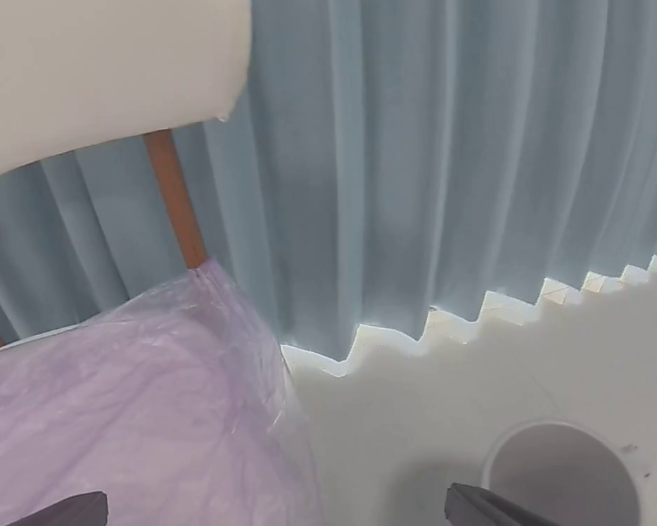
[INFO] camera-to-pixel (319, 49) distance: 484 mm
[INFO] pixel (361, 308) camera distance: 813 mm
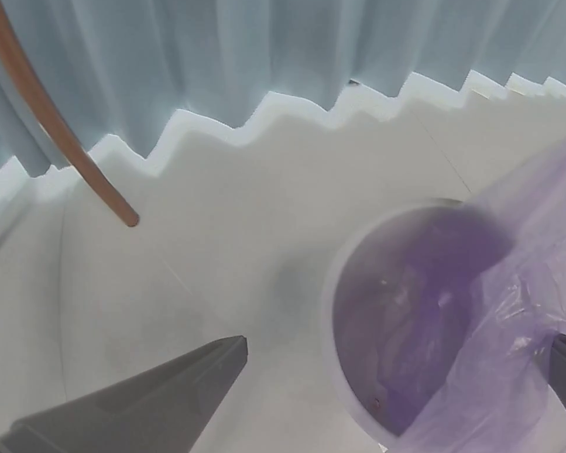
[INFO] camera-to-pixel (273, 130) distance: 616 mm
[INFO] pixel (410, 156) camera distance: 576 mm
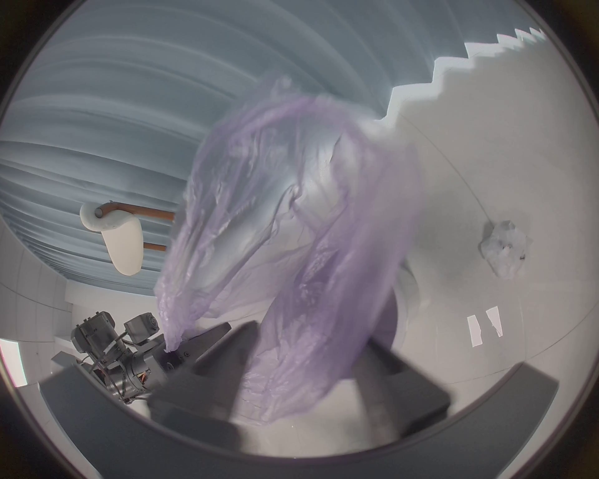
[INFO] camera-to-pixel (405, 171) distance: 365 mm
[INFO] pixel (382, 132) camera distance: 418 mm
